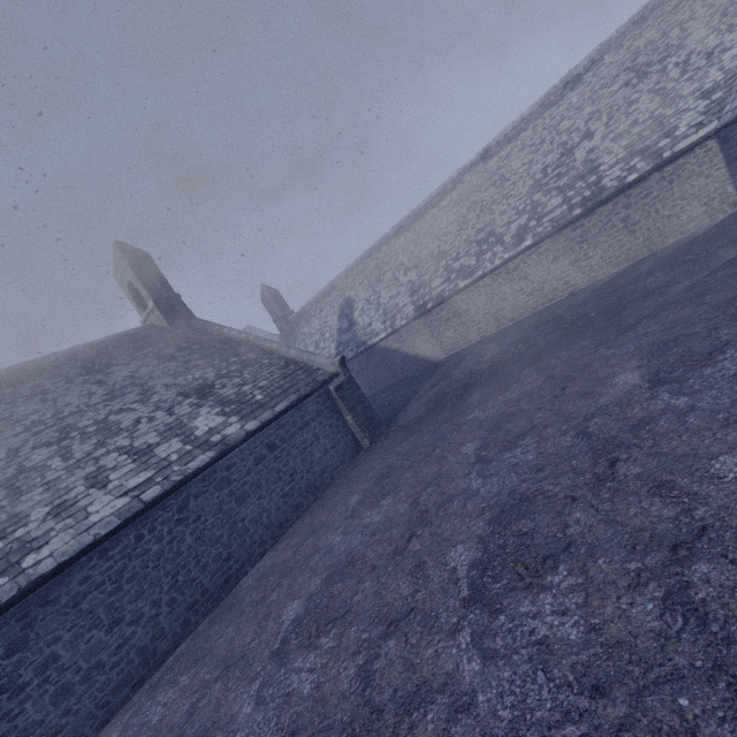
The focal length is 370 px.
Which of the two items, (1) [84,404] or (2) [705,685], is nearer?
(2) [705,685]

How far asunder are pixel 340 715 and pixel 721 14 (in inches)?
932

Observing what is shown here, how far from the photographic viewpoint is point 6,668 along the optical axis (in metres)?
6.11

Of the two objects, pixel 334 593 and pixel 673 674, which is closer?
pixel 673 674

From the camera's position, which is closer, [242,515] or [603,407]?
[603,407]

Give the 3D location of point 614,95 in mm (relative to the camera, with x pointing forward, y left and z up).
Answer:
(16141, -10769, 11979)

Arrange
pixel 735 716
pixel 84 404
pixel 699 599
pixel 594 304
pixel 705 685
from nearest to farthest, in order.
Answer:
pixel 735 716 < pixel 705 685 < pixel 699 599 < pixel 84 404 < pixel 594 304

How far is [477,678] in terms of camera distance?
3488 mm

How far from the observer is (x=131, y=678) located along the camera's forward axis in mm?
7059

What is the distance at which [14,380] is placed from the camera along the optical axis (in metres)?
12.0

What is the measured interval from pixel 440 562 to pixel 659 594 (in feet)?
8.84

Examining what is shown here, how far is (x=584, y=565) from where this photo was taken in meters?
3.90

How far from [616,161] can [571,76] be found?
7.38 m

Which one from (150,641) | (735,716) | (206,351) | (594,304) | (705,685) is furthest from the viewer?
(206,351)

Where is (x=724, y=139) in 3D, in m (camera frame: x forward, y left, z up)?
(12.57, -12.16, 7.80)

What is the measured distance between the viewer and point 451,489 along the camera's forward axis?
6992mm

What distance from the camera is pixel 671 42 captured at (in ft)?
48.9

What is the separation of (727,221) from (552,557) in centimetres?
1490

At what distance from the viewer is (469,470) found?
23.9 feet

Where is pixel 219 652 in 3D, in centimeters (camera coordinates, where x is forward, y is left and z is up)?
(661, 267, -509)

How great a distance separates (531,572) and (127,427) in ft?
34.6

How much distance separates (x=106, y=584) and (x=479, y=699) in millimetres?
7517

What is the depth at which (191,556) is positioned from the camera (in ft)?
27.9
